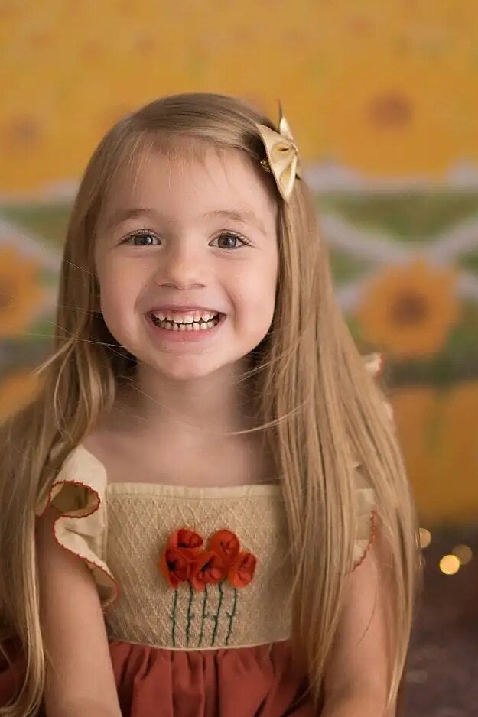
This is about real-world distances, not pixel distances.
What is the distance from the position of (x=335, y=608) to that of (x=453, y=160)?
1.60 meters

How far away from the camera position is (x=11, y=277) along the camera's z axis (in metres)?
3.34

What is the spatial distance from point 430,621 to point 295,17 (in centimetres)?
121

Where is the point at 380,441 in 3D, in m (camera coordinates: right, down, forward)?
(0.18, 0.10, 2.08)

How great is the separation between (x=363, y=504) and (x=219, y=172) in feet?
1.47

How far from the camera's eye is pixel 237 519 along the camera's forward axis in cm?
199

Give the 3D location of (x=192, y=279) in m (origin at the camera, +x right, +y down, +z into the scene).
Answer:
(-0.05, -0.09, 1.87)

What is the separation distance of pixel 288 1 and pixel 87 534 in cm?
163

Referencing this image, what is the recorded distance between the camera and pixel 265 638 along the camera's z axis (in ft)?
6.64

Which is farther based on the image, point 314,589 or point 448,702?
point 448,702

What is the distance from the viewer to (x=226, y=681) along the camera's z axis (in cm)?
198

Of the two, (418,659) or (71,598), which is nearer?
(71,598)

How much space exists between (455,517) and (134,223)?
5.83ft

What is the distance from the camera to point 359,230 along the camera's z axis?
11.2 ft

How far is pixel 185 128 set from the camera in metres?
1.92

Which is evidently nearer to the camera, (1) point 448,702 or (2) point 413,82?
(1) point 448,702

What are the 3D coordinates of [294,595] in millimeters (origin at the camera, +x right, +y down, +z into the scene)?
(66, 282, 2000)

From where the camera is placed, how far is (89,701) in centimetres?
190

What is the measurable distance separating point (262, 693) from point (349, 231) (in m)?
1.57

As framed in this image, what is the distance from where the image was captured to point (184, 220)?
189 cm

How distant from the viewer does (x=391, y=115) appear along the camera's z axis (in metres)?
3.36

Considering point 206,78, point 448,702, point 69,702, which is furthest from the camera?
point 206,78

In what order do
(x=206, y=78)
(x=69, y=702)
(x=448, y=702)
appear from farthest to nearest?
(x=206, y=78) → (x=448, y=702) → (x=69, y=702)
